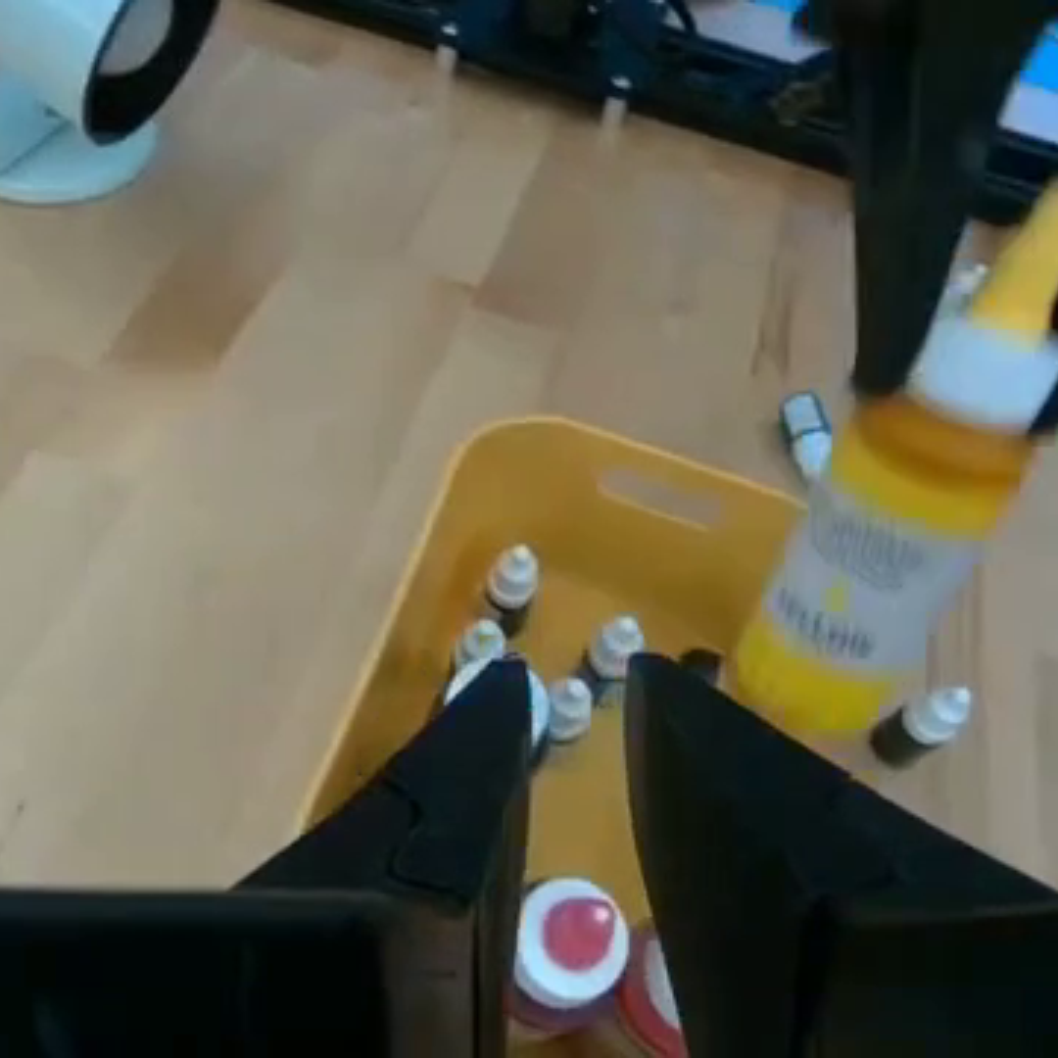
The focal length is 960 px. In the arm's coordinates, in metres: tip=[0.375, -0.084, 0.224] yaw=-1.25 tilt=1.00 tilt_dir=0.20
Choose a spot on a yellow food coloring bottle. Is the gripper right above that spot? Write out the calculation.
Yellow food coloring bottle: at (853, 574)
Spot straight below the gripper: (360, 1038)
Gap right in the image: about 0.085 m
Gap up in the image: about 0.066 m
Image right, in the arm's axes = (cos(yaw), sin(yaw)) = (cos(-1.25), sin(-1.25)) = (0.315, -0.949)
Image up, in the arm's axes = (-sin(yaw), cos(yaw)) = (0.949, 0.315)
Move = gap right * image right + gap up * image up = 0.085 * (0.315, -0.949) + 0.066 * (0.949, 0.315) = (0.089, -0.060) m
Goal = tip + move = (0.375, -0.084) + (0.089, -0.060) = (0.464, -0.144) m
Length of the move = sqrt(0.089^2 + (-0.060)^2) = 0.107 m
Lined up (within 0.02 m)? 0.107 >= 0.02, so no
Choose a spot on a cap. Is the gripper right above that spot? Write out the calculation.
Cap: at (977, 365)
Spot straight below the gripper: (360, 1038)
Gap right in the image: about 0.088 m
Gap up in the image: about 0.081 m
Image right, in the arm's axes = (cos(yaw), sin(yaw)) = (cos(-1.25), sin(-1.25)) = (0.315, -0.949)
Image up, in the arm's axes = (-sin(yaw), cos(yaw)) = (0.949, 0.315)
Move = gap right * image right + gap up * image up = 0.088 * (0.315, -0.949) + 0.081 * (0.949, 0.315) = (0.105, -0.058) m
Goal = tip + move = (0.375, -0.084) + (0.105, -0.058) = (0.480, -0.142) m
Length of the move = sqrt(0.105^2 + (-0.058)^2) = 0.120 m
Lined up (within 0.02 m)? 0.120 >= 0.02, so no
